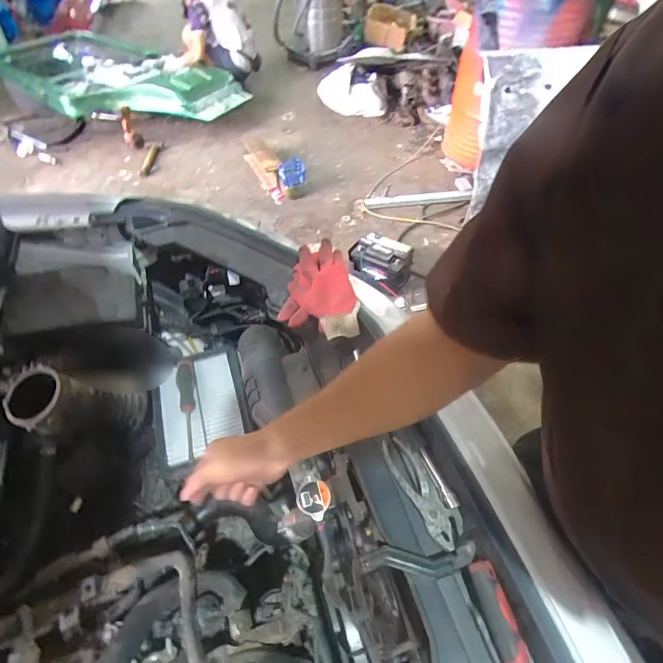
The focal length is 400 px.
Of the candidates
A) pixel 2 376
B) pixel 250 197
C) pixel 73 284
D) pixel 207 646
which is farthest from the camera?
pixel 250 197

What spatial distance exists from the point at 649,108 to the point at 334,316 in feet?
1.619

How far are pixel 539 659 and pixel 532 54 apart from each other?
7.059 feet

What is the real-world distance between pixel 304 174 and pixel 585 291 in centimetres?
241.8

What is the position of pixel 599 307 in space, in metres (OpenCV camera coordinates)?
(0.155, -0.014, 0.230)

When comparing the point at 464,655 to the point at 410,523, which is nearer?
the point at 464,655

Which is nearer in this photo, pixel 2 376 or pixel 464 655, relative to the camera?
pixel 464 655

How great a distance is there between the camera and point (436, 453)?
0.542 m

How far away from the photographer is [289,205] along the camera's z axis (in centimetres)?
238.2

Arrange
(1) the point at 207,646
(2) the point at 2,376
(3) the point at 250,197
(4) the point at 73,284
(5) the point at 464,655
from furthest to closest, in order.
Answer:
(3) the point at 250,197 → (4) the point at 73,284 → (2) the point at 2,376 → (1) the point at 207,646 → (5) the point at 464,655

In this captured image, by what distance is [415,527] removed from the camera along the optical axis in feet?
1.718

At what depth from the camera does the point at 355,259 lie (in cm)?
186.6

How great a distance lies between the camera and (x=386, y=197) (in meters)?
2.377

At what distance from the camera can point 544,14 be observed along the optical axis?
1.861 m

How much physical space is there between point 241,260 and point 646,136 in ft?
2.158

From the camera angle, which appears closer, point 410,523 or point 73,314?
point 410,523

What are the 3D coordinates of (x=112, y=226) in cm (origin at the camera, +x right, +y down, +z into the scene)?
(-45.4, -21.7, 81.9)

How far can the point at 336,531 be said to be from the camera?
0.624m

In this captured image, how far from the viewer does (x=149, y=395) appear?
72.4 centimetres

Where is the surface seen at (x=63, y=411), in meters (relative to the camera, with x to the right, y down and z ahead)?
(-0.397, 0.118, 0.581)

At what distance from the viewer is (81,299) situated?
72.0 cm

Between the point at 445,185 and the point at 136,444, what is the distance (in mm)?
2320

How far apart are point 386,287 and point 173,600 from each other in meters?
1.565
